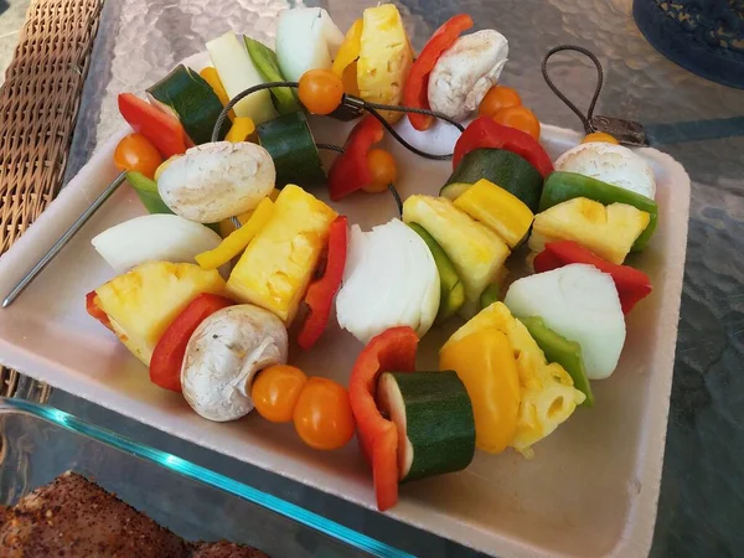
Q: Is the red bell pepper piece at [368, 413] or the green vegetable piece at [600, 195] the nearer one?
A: red bell pepper piece
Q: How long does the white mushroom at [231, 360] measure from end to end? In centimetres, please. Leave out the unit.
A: 5.1
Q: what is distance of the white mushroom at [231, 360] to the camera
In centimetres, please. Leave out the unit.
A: 40.8
